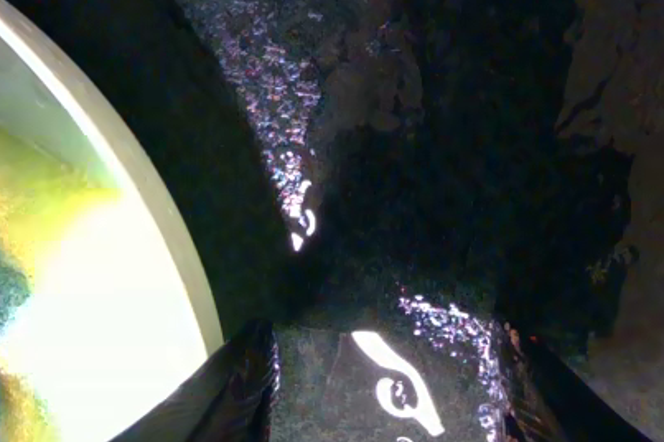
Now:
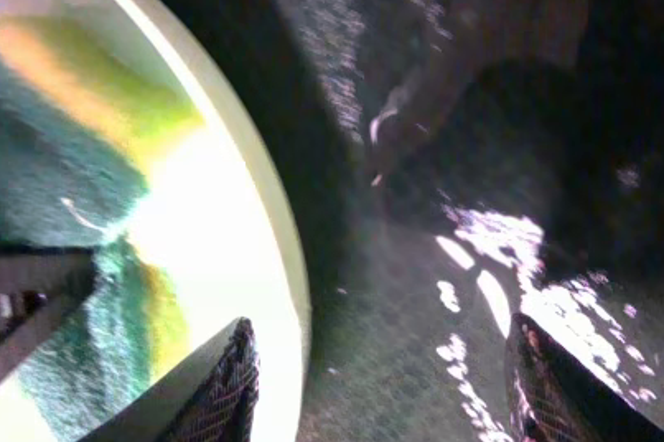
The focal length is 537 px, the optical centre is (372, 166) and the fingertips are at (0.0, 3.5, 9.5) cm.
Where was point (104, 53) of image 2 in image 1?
out of view
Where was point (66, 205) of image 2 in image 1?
out of view
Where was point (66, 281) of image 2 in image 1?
out of view
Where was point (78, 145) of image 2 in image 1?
out of view
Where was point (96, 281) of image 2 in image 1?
out of view
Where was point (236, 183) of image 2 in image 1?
[150, 274]
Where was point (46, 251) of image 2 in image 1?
out of view
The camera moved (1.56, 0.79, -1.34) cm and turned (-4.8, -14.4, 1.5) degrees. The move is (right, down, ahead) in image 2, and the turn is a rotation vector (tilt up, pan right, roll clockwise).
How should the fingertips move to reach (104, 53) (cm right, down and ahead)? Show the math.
Match in image 1: out of view, so can't triangulate
Depth: about 12.3 cm
Right of the camera = (x - centre x) * depth / focal length = (104 - 372) * 12.3 / 537 = -6.1 cm
Down from the camera = (y - centre y) * depth / focal length = (53 - 166) * 12.3 / 537 = -2.6 cm
From the fingertips = (right, down, depth) - fingertips = (-6.1, -2.6, 12.3) - (0.0, 3.5, 9.5) = (-6.1, -6.1, 2.8) cm
Between the fingers? no
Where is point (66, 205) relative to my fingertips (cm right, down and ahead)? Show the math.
Match in image 1: out of view, so can't triangulate
Depth: about 11.1 cm
Right of the camera = (x - centre x) * depth / focal length = (66 - 372) * 11.1 / 537 = -6.3 cm
Down from the camera = (y - centre y) * depth / focal length = (205 - 166) * 11.1 / 537 = 0.8 cm
From the fingertips = (right, down, depth) - fingertips = (-6.3, 0.8, 11.1) - (0.0, 3.5, 9.5) = (-6.3, -2.7, 1.6) cm
Between the fingers? no
